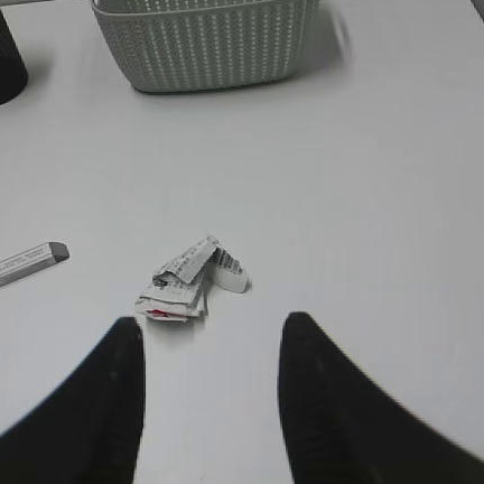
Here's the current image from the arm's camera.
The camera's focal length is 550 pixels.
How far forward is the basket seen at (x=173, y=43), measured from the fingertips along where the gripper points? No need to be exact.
38 cm
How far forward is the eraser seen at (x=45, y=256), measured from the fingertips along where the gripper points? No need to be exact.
26 cm
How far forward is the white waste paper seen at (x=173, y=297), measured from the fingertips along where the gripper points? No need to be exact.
21 cm
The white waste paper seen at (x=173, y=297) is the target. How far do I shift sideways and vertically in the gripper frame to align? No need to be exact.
2 cm left, 11 cm down
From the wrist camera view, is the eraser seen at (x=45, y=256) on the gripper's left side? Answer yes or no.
yes
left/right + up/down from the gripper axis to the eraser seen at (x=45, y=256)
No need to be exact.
12 cm left, 10 cm down
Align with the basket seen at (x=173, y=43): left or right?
left
